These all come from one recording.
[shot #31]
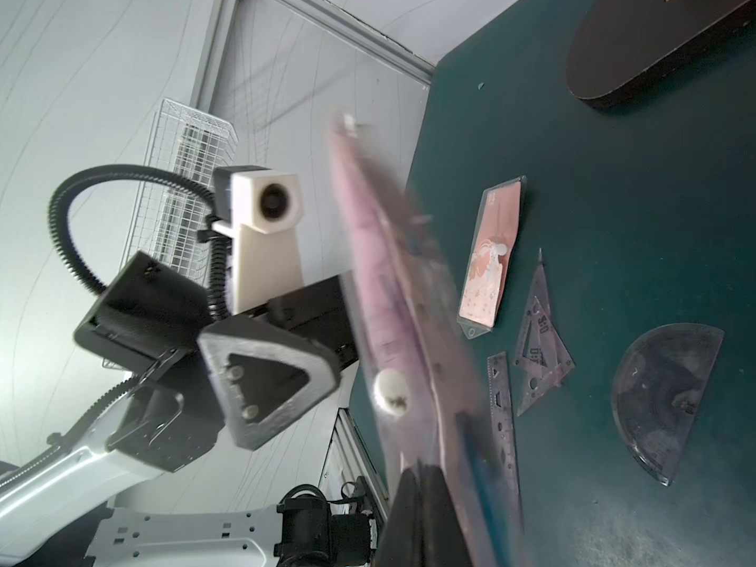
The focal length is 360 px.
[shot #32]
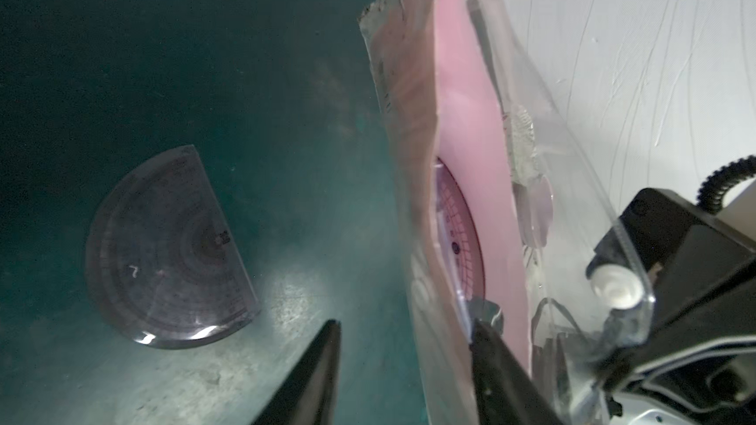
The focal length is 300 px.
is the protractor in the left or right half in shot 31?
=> Right.
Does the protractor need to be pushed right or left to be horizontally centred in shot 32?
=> Right.
